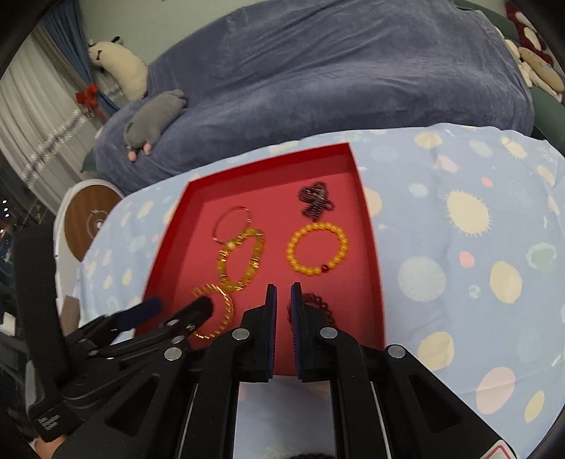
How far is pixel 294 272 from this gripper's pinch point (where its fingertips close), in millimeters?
92

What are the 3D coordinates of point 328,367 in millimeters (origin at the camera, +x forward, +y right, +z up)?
(64, 15, -44)

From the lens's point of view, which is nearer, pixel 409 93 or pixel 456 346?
pixel 456 346

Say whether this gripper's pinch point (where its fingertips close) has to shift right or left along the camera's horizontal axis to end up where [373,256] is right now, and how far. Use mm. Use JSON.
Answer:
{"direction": "right", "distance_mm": 70}

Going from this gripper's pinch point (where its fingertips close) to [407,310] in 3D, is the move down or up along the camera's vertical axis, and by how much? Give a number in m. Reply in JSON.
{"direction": "down", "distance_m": 0.027}

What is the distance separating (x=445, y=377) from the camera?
11.3 cm

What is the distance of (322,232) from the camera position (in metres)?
0.237

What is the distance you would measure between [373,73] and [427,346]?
33.29 inches

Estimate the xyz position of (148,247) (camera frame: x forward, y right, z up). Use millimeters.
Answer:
(339, -241, -18)

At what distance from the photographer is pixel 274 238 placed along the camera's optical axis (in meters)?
0.253

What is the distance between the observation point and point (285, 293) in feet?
0.691

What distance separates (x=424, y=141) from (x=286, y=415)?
1.285 ft

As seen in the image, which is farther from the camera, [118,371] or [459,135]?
[459,135]

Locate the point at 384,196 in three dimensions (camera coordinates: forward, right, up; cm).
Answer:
(23.6, 11.9, 4.8)

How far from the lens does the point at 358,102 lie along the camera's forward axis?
60.2 centimetres

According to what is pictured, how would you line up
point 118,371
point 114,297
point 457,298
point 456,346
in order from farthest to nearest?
1. point 114,297
2. point 457,298
3. point 456,346
4. point 118,371

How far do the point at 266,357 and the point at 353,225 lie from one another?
0.188 meters

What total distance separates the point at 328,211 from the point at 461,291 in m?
0.171

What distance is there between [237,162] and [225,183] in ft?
0.335

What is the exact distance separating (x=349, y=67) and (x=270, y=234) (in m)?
0.839

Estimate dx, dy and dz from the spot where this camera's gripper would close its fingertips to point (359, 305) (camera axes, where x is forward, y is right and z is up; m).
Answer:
(0.049, 0.066, -0.023)

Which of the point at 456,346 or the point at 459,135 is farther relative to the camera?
the point at 459,135

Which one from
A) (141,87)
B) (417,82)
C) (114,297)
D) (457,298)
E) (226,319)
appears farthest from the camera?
(141,87)

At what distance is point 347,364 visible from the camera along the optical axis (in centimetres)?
5.8

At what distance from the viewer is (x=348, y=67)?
65.7cm

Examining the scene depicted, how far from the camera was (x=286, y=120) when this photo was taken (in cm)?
69.0

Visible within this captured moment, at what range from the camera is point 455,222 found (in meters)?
0.184
